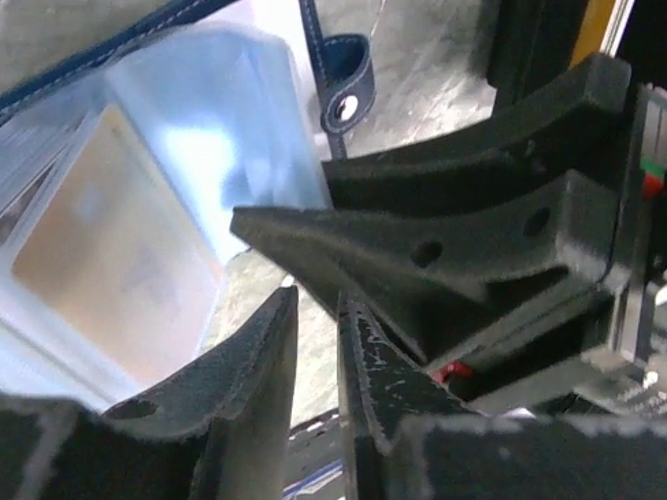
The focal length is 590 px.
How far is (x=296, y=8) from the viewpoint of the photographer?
193mm

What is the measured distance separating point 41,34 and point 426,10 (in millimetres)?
151

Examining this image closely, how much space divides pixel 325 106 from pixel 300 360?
158 mm

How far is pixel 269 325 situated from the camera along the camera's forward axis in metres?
0.114

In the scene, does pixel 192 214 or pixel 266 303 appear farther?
pixel 192 214

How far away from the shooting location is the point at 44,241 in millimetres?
139

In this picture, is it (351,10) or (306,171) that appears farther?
(351,10)

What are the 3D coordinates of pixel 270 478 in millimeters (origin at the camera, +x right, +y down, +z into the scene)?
(-11, 38, 101)

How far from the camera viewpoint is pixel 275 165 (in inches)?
7.27

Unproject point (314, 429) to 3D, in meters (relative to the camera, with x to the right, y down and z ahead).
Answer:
(-0.012, 0.116, 0.387)

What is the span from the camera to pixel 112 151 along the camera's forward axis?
0.157m

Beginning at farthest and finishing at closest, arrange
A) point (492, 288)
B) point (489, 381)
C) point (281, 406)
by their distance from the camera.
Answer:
point (489, 381), point (492, 288), point (281, 406)

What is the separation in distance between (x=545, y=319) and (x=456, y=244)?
0.089 ft

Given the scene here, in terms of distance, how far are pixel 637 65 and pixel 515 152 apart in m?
0.214

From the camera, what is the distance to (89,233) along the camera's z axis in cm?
15.2

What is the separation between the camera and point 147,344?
0.179m

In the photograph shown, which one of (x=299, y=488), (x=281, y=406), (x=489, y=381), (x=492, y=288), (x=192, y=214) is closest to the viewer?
(x=281, y=406)

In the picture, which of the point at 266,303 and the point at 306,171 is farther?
the point at 306,171

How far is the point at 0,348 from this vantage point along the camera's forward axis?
15.8 centimetres

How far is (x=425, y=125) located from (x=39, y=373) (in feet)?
0.644

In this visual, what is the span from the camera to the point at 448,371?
0.180 metres

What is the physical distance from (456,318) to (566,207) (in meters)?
0.055

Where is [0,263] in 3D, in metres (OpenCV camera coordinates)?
(-0.074, 0.003, 0.132)
